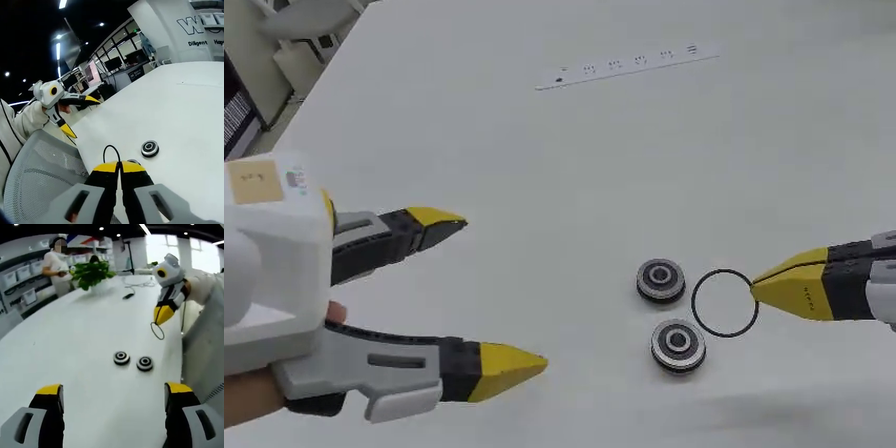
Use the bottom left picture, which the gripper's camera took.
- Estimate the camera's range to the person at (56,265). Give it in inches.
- about 44.7 inches
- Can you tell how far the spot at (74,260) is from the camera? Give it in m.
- about 2.192 metres
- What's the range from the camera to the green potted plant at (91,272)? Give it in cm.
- about 69.8 centimetres
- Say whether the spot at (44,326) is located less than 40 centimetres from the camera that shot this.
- no
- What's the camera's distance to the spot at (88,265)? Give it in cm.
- about 70.1 centimetres
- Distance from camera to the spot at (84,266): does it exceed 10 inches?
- yes
